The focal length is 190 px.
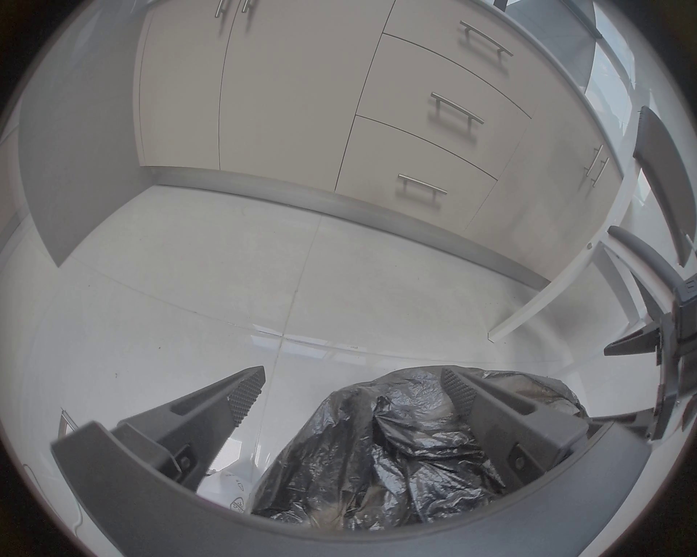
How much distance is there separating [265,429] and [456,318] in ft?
1.65

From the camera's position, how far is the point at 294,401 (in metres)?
0.25

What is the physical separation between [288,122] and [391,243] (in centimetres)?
48.3

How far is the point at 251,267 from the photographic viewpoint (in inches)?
15.86

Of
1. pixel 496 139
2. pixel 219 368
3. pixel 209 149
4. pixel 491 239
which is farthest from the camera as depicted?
pixel 491 239

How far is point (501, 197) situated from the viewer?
0.47 metres

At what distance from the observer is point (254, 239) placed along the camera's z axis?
46.5cm

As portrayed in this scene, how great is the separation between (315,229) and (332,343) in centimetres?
36.4

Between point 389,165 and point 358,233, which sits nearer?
point 389,165

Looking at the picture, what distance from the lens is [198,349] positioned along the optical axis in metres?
0.25

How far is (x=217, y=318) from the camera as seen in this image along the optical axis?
30.1 centimetres

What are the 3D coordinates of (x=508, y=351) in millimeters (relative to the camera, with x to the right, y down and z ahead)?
(484, 223, 437)

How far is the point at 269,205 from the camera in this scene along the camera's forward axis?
1.963ft

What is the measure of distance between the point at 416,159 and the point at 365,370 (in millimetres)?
525

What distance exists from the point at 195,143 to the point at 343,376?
0.76 m

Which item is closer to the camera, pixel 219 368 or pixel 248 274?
pixel 219 368

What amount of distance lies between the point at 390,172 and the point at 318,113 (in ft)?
0.81

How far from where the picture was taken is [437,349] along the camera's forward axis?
0.39 metres

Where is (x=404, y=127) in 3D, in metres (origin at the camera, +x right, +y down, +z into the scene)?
(0.142, -0.379, 0.382)

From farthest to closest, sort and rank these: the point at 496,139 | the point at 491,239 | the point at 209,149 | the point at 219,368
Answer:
the point at 491,239
the point at 209,149
the point at 496,139
the point at 219,368

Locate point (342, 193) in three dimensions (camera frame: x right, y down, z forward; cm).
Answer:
(-1.6, -25.4, 52.9)

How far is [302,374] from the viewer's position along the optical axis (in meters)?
0.28

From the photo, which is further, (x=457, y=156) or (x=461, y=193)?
(x=461, y=193)
